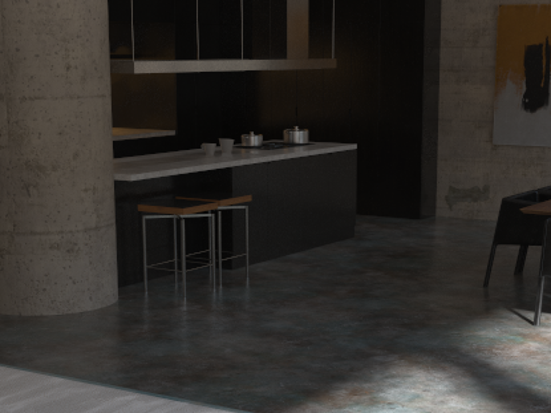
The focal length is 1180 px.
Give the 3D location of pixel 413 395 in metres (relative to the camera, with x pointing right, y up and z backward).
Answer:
(0.77, -1.05, -6.51)

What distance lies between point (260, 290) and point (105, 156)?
1.67 meters

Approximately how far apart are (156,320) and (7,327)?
1030 millimetres

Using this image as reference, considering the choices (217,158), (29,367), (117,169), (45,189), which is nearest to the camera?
(29,367)

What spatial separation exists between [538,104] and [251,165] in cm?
394

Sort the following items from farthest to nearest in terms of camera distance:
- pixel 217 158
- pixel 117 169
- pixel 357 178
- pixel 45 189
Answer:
1. pixel 357 178
2. pixel 217 158
3. pixel 117 169
4. pixel 45 189

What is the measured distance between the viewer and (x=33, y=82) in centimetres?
836

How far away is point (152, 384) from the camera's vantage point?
6.76 meters

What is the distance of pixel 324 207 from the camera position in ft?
37.9

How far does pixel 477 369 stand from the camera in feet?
23.1

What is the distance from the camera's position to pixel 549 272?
26.7ft

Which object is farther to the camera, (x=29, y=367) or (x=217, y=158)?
(x=217, y=158)

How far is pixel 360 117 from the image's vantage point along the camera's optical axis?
44.7ft

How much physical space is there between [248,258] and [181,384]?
12.5 feet

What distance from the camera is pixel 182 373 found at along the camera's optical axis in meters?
6.98

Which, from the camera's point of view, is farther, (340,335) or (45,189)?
(45,189)

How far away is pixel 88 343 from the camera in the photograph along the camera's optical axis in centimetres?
774

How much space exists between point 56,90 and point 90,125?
1.20 ft

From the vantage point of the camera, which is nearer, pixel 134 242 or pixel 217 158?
pixel 134 242

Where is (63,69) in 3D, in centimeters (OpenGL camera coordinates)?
(-149, 95, -842)

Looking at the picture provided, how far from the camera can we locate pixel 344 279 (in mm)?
9870

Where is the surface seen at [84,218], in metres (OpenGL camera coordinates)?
(-1.39, -0.09, -8.62)

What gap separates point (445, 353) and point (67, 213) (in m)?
2.95
